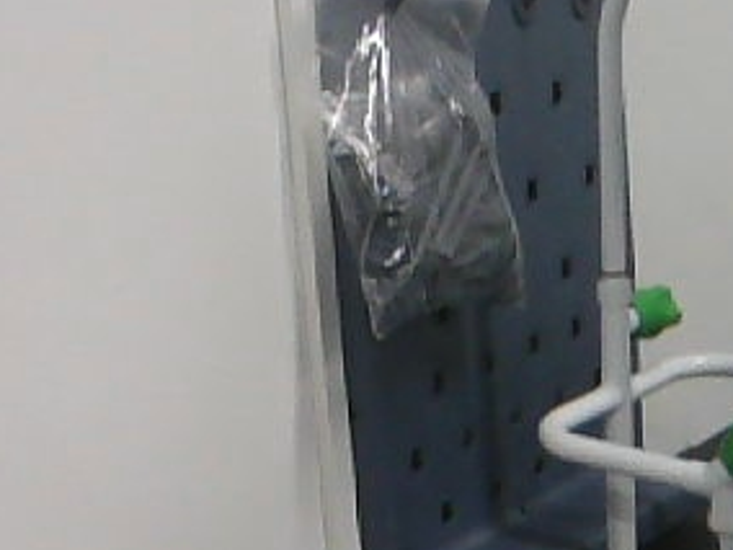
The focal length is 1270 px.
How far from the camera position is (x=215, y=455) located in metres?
0.918

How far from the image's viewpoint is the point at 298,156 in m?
0.954

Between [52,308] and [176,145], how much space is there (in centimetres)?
14.8

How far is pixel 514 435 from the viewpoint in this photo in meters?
1.146

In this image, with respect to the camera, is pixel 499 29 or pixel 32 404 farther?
pixel 499 29

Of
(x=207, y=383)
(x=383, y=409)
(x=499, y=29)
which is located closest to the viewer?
(x=207, y=383)

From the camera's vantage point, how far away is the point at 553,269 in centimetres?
117.3

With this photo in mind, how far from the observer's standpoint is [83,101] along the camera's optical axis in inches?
32.05

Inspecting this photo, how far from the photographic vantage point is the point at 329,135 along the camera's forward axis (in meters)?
0.927

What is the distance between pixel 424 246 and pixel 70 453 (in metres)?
0.297

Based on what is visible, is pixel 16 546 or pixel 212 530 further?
pixel 212 530

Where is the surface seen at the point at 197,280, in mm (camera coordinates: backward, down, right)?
(-895, 4, -119)

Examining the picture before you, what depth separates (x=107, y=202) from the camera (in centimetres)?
83.3

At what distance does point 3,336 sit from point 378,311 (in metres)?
0.270

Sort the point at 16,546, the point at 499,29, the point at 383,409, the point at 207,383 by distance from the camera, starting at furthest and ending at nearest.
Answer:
the point at 499,29 > the point at 383,409 > the point at 207,383 > the point at 16,546

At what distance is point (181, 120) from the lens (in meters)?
0.876

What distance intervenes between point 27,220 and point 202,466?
0.232 m

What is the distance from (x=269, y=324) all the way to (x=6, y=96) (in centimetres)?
27.5

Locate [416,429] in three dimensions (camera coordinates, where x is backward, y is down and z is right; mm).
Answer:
(-1042, 128, 43)

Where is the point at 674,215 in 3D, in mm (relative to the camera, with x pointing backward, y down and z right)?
(-1393, -63, 333)

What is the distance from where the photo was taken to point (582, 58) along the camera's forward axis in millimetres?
1180

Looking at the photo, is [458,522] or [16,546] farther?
[458,522]

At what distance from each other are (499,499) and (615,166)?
1.077ft
